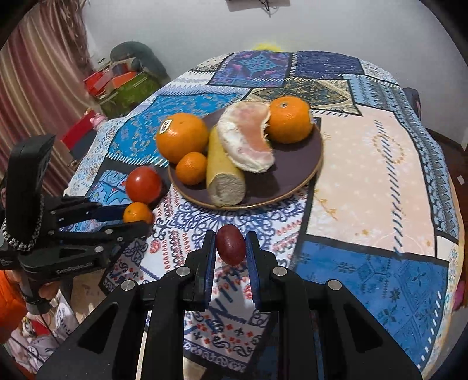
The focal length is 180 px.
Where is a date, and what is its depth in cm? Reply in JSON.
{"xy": [230, 245], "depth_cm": 11.1}
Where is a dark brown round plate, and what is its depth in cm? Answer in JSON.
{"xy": [292, 172], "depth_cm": 17.8}
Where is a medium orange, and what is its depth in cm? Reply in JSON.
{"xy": [290, 119], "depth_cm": 17.7}
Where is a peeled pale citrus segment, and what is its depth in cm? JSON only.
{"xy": [249, 140], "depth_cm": 15.0}
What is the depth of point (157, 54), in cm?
113.7
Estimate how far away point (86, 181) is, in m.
0.319
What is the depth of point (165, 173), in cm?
24.0
